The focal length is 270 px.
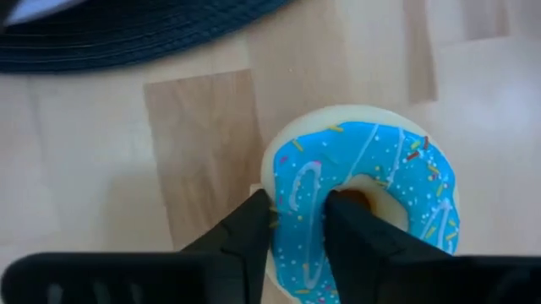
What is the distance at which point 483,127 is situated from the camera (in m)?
0.13

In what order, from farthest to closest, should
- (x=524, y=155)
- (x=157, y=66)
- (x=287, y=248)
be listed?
(x=524, y=155) > (x=157, y=66) > (x=287, y=248)

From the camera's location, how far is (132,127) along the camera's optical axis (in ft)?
0.37

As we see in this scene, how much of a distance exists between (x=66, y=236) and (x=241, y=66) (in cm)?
10.2

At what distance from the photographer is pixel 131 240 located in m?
0.12

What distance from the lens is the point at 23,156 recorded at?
0.11m

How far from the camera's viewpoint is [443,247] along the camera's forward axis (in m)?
0.10

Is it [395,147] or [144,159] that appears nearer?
[395,147]

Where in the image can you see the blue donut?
(363, 198)

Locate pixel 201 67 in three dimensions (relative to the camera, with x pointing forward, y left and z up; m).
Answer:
(0.115, 0.030, 0.037)

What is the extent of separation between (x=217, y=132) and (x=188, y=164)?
0.73 inches

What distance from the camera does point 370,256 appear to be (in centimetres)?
6.3

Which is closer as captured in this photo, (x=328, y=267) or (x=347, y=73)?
(x=328, y=267)

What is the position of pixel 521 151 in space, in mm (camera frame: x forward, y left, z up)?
(135, -123, 2)

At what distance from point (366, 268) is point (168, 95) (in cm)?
9.7

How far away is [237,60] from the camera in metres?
0.12

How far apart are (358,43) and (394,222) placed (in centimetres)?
7.9

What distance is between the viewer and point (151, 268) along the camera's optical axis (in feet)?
0.11
